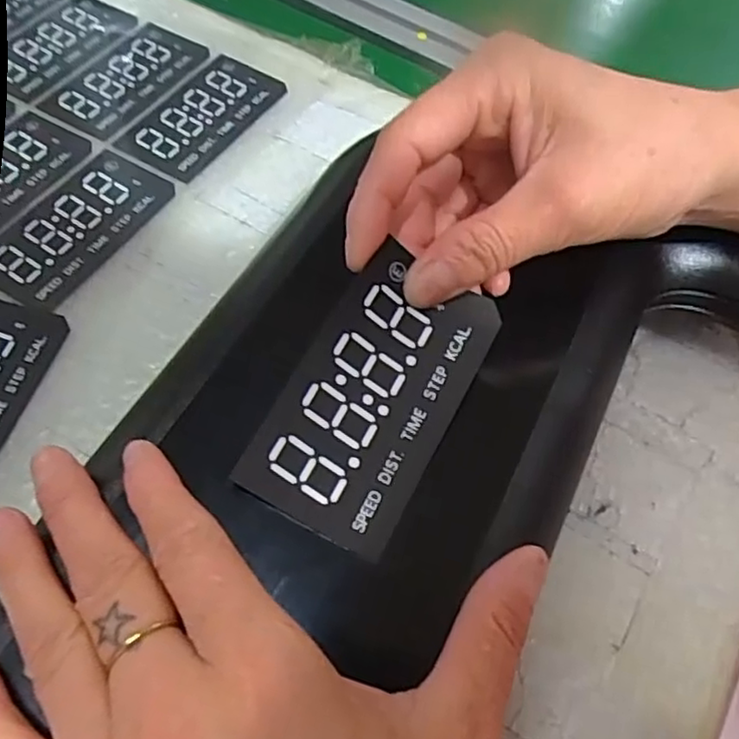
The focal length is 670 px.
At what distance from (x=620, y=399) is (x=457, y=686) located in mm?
159

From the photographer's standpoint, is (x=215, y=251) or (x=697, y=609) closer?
(x=697, y=609)

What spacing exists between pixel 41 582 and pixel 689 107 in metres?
0.227

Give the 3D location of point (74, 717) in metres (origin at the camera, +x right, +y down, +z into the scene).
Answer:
(-0.065, 0.077, 0.147)

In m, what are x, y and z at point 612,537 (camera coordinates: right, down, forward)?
(0.089, 0.061, 0.249)

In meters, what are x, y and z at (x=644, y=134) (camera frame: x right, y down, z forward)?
(0.081, -0.070, 0.203)

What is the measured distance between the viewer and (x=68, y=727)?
147 mm

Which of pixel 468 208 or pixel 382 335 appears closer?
pixel 382 335

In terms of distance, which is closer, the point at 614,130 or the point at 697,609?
the point at 614,130

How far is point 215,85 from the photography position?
0.365 metres

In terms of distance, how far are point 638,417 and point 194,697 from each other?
0.205 m

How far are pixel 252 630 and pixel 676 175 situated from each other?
176 millimetres

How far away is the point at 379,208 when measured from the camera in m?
0.209

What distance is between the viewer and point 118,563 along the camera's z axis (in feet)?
0.541

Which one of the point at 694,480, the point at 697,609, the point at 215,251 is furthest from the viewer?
the point at 215,251

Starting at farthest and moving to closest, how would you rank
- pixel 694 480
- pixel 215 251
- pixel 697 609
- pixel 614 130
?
pixel 215 251
pixel 694 480
pixel 697 609
pixel 614 130

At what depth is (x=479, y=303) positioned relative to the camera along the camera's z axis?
8.73 inches

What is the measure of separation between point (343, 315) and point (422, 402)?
0.037 m

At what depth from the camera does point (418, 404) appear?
0.212 m

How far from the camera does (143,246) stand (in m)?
0.305

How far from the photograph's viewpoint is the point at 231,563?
0.163 m

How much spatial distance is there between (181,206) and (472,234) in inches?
6.66

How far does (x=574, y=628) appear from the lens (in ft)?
0.757
